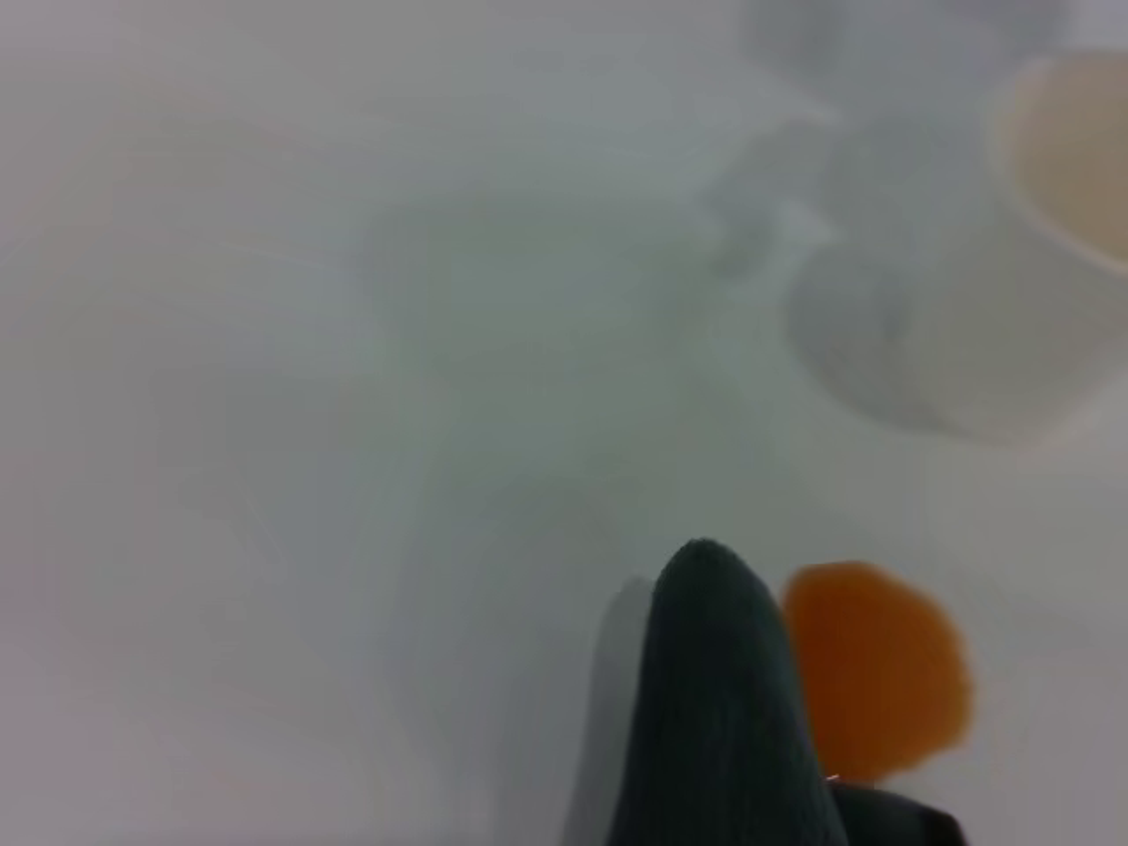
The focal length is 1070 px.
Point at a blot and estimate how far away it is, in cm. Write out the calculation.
Position in the image: (878, 667)
Endpoints: (858, 563), (906, 769)
Apparent size = √((906 − 858)² + (769 − 563)²) = 212 px
Actual size ≈ 4.9 cm
Distance = focal length × actual size ÷ apparent size = 1070 × 4.9 ÷ 212 = 24.7 cm
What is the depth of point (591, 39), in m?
0.36
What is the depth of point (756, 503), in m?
0.27
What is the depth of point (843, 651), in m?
0.26
